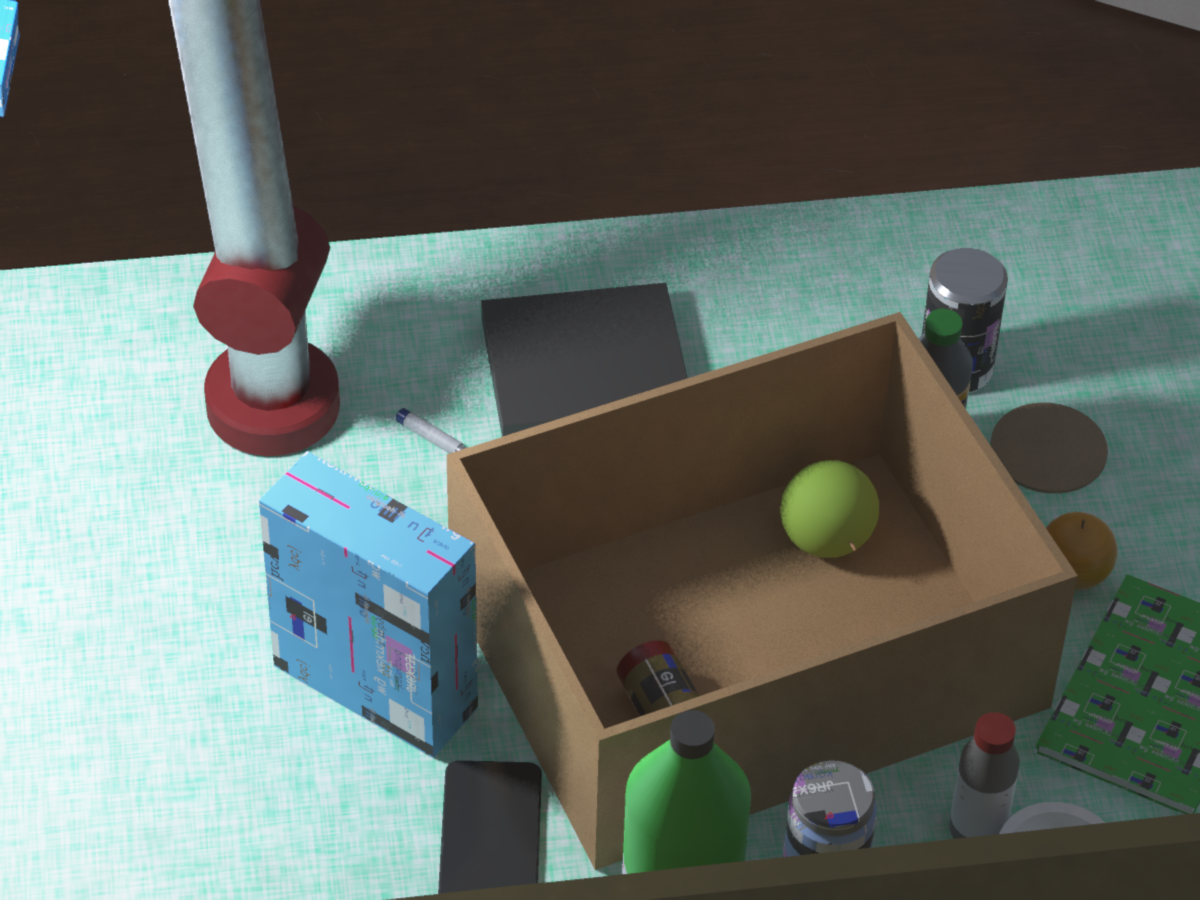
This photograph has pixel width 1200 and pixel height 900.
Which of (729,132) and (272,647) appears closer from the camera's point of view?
(272,647)

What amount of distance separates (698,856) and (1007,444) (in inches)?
26.49

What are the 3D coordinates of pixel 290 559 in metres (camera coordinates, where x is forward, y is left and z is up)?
(2.603, 0.238, -0.084)

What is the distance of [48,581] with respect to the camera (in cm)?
278.4

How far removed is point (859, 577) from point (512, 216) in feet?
5.497

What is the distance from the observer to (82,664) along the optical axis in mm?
2729

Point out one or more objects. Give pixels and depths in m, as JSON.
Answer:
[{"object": "marker", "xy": [428, 431], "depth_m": 2.882}, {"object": "bottle", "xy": [985, 779], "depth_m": 2.556}]

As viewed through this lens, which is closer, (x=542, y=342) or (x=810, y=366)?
(x=810, y=366)

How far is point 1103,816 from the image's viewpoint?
2.650 metres

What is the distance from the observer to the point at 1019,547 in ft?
8.725

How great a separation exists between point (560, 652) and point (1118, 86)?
7.415 ft

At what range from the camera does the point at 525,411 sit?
2882 mm

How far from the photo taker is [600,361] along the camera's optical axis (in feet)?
9.585

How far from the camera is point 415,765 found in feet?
8.759

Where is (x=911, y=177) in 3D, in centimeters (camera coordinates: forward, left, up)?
(445.0, -41.0, 35.9)

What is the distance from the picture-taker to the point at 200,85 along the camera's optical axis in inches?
102.03

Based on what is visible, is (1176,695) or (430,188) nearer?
(1176,695)

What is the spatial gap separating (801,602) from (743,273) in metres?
0.378
